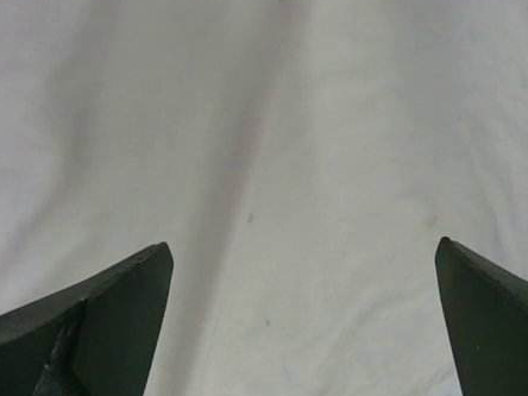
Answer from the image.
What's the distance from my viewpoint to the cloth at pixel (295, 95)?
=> ~320 mm
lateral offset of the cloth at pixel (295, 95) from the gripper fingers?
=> Left: 6 mm
